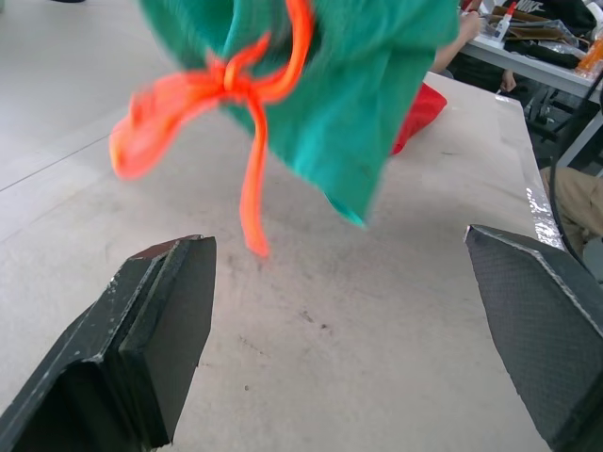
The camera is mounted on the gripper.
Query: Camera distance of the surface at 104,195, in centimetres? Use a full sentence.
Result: The estimated depth of the surface at 104,195 from the camera is 22.9 centimetres.
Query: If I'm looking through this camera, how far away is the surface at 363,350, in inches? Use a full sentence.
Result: The camera sees the surface at 363,350 at a depth of 7.3 inches.
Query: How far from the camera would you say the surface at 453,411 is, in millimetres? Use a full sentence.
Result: The camera is separated from the surface at 453,411 by 170 millimetres.
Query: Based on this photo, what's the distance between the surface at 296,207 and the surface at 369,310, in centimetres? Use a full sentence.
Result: In the real scene, the surface at 296,207 and the surface at 369,310 are separated by 8.9 centimetres, point to point.
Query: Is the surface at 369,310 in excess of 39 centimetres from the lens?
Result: no
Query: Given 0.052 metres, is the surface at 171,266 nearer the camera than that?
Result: no
